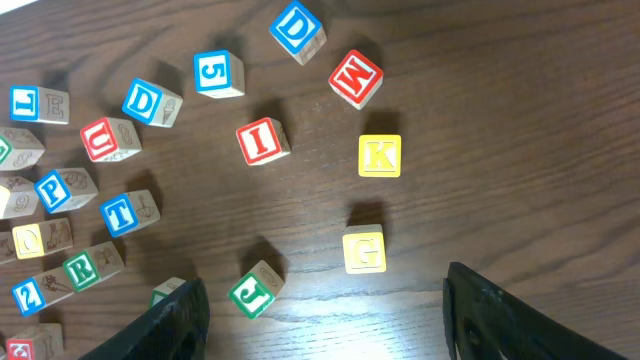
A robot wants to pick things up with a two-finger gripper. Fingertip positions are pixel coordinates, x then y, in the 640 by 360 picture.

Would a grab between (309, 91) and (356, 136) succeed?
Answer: No

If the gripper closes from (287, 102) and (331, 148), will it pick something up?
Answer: No

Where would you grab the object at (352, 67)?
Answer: [[332, 63], [382, 106]]

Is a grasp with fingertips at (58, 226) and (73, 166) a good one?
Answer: No

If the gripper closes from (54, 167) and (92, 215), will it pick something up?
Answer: Yes

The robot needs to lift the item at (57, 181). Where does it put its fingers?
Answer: [[77, 154], [78, 223]]

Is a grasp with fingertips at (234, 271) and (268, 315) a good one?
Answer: Yes

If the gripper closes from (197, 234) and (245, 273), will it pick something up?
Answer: No

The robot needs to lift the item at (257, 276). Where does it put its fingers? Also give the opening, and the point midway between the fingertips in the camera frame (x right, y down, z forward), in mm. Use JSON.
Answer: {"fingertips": [[240, 263], [281, 307]], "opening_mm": 52, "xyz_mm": [-49, 93, 282]}

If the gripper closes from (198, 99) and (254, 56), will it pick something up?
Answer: Yes

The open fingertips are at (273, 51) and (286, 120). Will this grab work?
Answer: No

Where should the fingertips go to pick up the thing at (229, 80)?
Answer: [[220, 44], [231, 111]]

